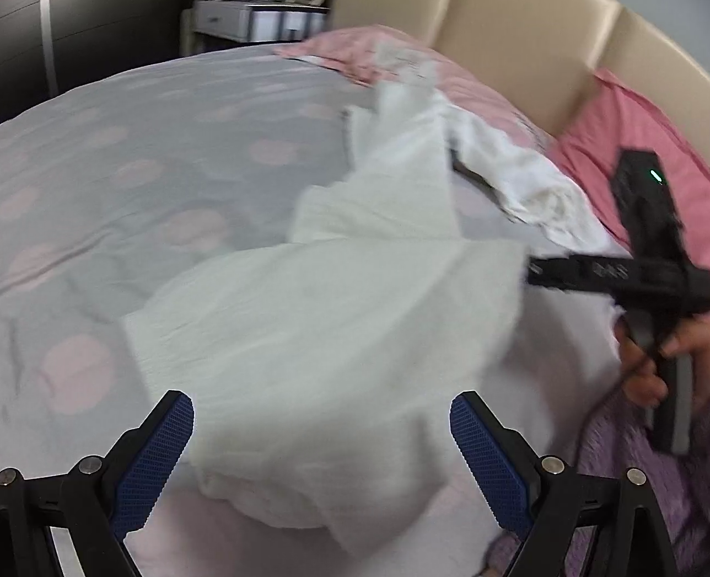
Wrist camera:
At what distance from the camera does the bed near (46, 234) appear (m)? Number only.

0.251

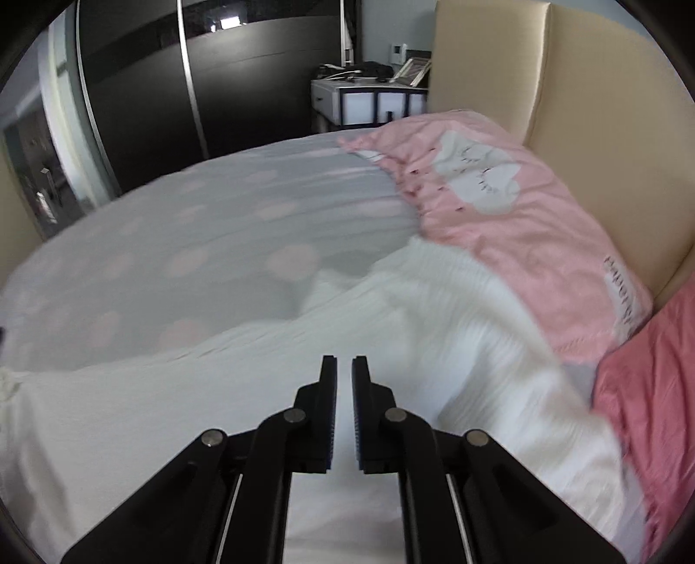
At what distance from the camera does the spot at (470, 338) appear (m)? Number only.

0.180

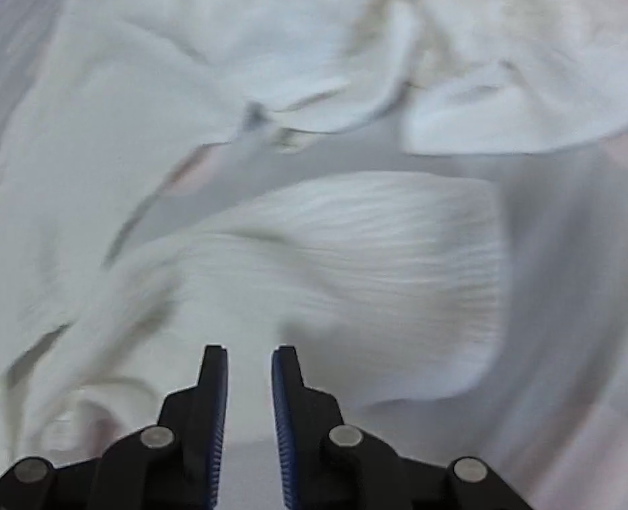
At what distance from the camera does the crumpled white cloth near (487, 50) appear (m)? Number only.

0.163

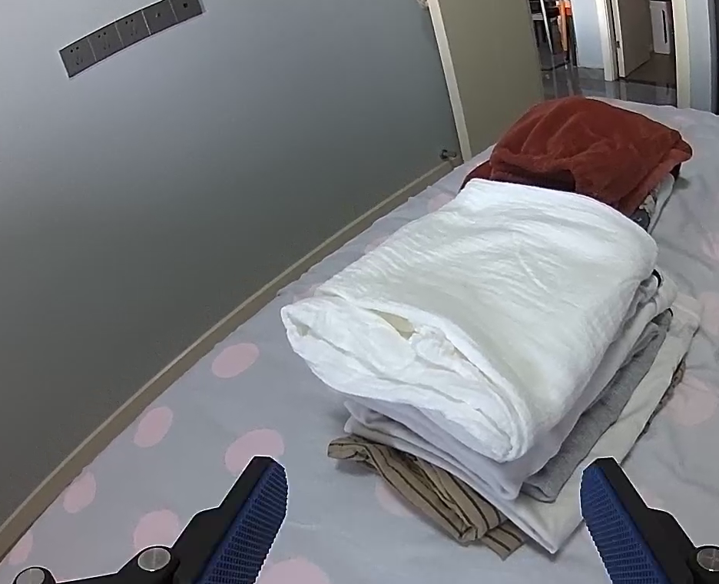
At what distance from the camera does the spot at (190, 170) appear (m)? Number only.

1.321

